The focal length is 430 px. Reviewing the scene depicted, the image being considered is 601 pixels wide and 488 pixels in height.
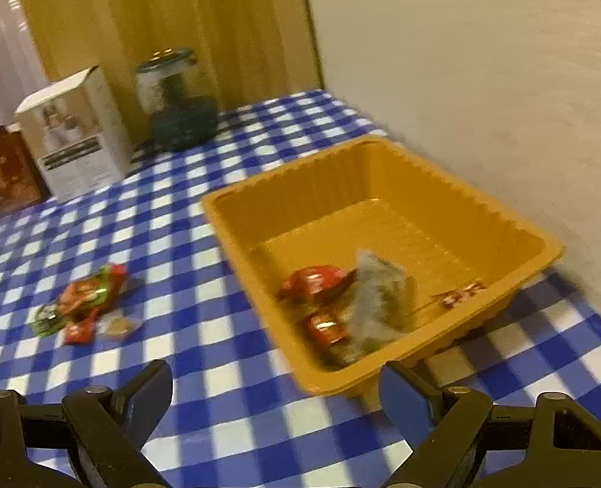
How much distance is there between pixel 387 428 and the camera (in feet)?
0.882

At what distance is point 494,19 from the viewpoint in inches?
12.68

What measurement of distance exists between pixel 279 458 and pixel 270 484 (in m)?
0.020

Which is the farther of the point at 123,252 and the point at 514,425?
the point at 123,252

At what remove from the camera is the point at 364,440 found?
0.265 meters

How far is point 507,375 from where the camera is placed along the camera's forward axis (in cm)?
28.0

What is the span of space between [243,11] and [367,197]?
1.557 feet

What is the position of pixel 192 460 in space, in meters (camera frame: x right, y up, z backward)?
(-0.073, -0.150, -0.271)

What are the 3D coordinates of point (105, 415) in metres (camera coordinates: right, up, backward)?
(-0.039, -0.034, -0.076)

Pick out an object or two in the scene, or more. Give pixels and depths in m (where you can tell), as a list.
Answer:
- dark glass jar (178, 105)
- white box (75, 134): 0.613 m
- orange plastic tray (400, 186): 0.444 m

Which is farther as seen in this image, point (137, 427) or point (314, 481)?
point (314, 481)

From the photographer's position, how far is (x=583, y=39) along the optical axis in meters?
0.238

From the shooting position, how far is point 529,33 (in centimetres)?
28.8

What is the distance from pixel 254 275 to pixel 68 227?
41.5cm

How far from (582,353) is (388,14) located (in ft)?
1.452

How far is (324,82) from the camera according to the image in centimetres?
84.1

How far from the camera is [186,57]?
642mm

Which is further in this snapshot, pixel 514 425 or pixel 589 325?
pixel 589 325
